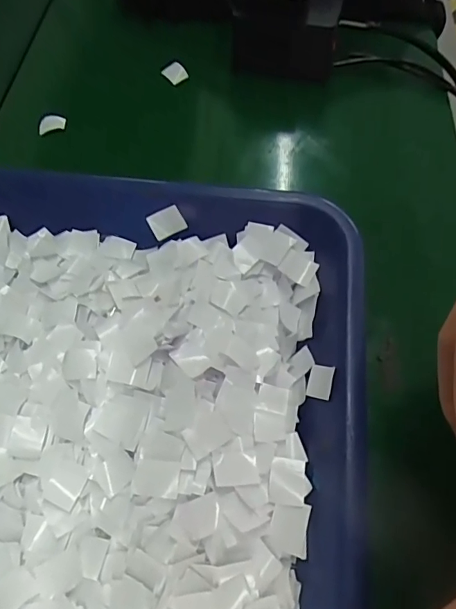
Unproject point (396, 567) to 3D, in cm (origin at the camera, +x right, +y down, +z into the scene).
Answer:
(6.4, 10.0, 17.5)

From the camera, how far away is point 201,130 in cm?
49.2

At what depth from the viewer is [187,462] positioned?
20.4cm

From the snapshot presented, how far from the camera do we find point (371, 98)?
0.37 meters

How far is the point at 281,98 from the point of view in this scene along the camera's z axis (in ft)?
1.29

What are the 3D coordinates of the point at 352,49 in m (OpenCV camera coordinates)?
(0.096, -0.196, 0.353)

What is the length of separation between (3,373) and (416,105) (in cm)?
35.2

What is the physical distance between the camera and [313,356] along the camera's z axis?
22.9cm

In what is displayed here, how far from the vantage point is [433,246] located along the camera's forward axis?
380 millimetres

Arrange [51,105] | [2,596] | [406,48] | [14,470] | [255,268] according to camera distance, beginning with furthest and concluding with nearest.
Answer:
[51,105] → [406,48] → [255,268] → [14,470] → [2,596]

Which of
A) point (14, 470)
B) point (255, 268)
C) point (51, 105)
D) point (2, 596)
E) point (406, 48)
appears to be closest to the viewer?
point (2, 596)

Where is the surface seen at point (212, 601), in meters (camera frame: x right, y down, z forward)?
(-0.006, 0.116, 0.180)

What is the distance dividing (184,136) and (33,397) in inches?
14.56

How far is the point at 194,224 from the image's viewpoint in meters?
0.27

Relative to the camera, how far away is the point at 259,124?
1.446 ft

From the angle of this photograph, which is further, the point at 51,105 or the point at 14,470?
the point at 51,105

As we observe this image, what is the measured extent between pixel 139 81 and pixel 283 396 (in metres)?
0.39

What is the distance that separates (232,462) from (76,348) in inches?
3.76

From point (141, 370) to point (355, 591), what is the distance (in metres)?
0.13

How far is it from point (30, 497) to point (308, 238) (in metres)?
0.19

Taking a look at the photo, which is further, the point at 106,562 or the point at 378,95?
the point at 378,95

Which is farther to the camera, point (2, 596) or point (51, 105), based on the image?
point (51, 105)

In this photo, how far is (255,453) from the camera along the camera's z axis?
0.682 feet
